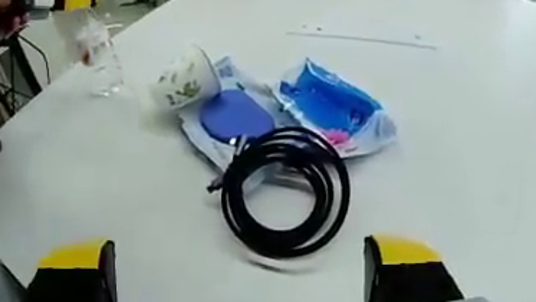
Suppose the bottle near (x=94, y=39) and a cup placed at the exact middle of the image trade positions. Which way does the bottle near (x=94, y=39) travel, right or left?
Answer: Right.
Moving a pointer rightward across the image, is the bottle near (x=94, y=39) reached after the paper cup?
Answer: No.
